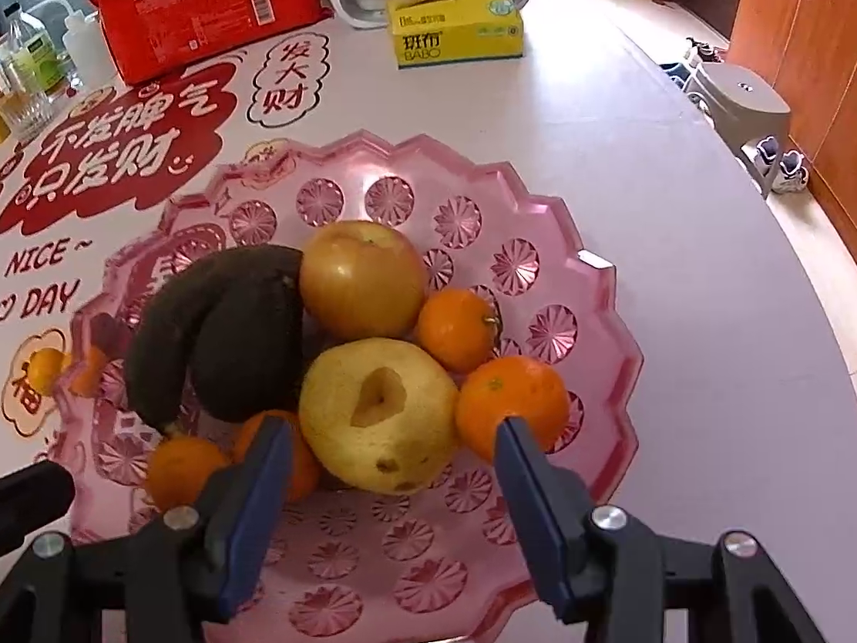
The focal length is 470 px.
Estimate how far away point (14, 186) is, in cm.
45.3
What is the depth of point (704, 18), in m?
2.039
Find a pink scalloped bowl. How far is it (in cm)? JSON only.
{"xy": [372, 584], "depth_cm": 16.6}
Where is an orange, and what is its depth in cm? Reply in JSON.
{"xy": [509, 386], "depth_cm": 17.2}
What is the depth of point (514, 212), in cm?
23.5
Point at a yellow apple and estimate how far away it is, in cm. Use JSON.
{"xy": [376, 411], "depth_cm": 18.5}
